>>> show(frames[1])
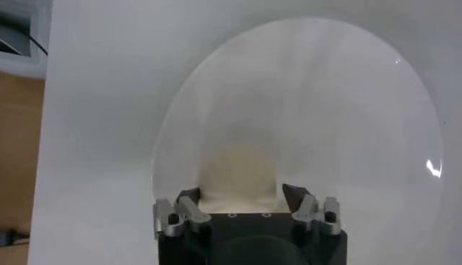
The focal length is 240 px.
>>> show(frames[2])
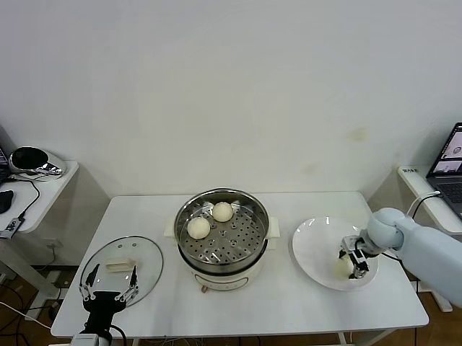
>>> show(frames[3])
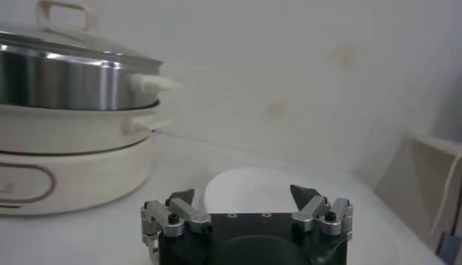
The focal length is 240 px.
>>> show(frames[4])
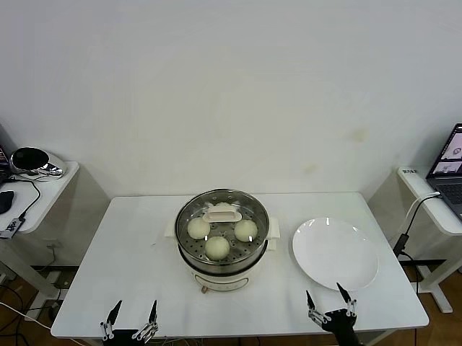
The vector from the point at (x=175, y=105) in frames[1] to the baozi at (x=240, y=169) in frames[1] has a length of 3.6 inches.
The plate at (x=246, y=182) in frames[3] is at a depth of 19.5 inches.
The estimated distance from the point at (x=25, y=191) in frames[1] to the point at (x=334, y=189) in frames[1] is 47.3 inches.
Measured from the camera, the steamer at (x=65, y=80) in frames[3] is 10.4 inches away.
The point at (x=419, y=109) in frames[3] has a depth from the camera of 26.0 inches.
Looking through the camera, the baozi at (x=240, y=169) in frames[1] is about 9.8 inches away.
